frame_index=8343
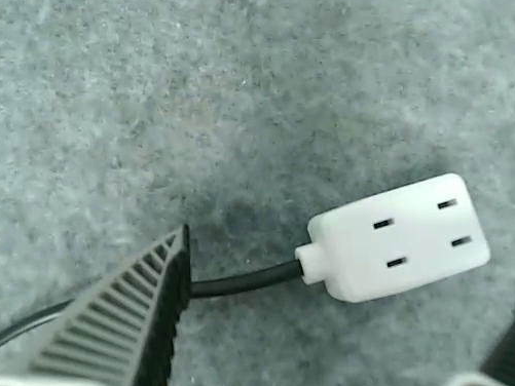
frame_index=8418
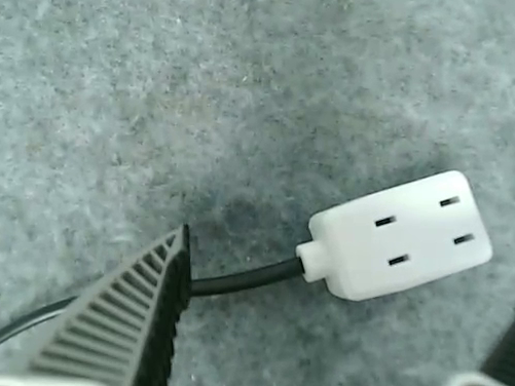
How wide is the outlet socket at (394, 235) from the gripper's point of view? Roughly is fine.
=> around 3 cm
